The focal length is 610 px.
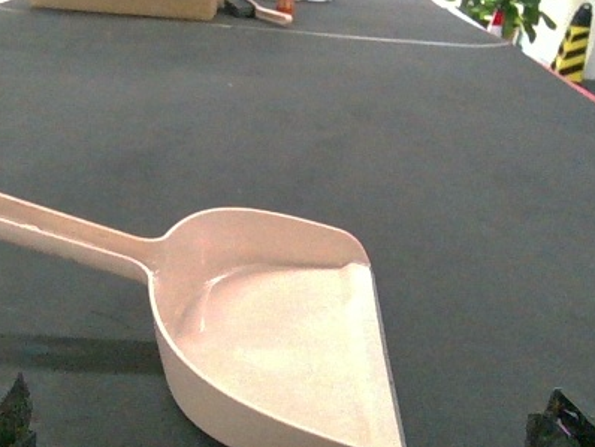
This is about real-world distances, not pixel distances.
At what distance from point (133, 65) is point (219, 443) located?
34.10 inches

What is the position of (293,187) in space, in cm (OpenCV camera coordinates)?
(-0.5, -3.9, 67.0)

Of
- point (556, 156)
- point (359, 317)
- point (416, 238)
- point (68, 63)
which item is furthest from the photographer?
point (68, 63)

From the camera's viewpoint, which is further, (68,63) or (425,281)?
(68,63)

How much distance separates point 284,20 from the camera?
147.6 centimetres

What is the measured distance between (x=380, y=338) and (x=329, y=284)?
0.074 metres

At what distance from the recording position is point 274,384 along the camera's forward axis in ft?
1.255

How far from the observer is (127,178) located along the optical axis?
2.118ft

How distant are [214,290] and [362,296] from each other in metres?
0.115

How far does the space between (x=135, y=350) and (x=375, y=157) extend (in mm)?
461

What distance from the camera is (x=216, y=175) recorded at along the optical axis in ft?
2.224

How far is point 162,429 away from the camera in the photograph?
34.2 cm

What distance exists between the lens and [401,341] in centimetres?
44.2

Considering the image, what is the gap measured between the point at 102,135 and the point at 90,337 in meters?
0.410

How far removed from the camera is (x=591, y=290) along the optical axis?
536 mm

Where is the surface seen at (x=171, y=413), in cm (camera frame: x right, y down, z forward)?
(-7.6, 11.5, 35.3)

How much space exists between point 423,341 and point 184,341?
0.174 meters

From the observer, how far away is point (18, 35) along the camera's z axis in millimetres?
1182

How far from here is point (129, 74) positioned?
1000 millimetres

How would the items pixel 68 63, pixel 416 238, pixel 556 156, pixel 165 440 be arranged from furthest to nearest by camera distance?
1. pixel 68 63
2. pixel 556 156
3. pixel 416 238
4. pixel 165 440

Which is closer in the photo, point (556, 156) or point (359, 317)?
point (359, 317)

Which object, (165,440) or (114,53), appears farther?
(114,53)

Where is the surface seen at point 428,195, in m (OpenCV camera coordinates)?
(0.145, -0.031, 0.688)
